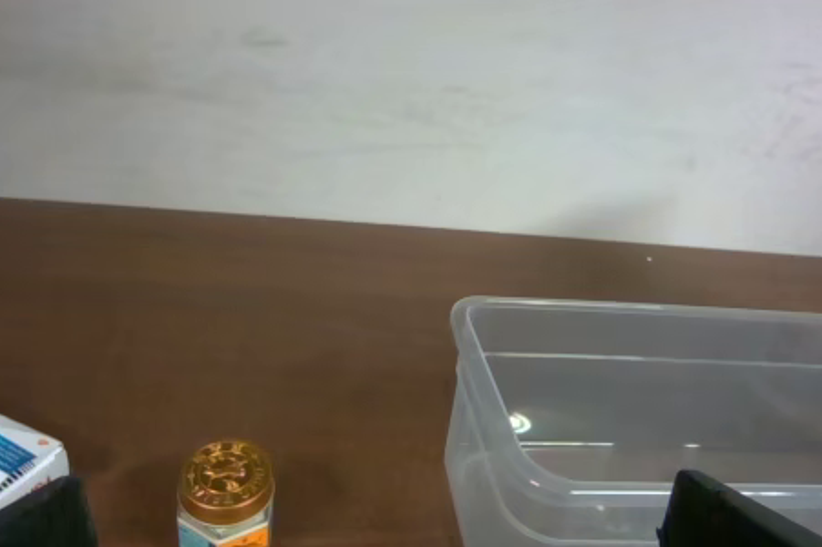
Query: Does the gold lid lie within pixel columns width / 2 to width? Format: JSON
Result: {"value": "no"}
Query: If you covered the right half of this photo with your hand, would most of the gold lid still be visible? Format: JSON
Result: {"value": "yes"}
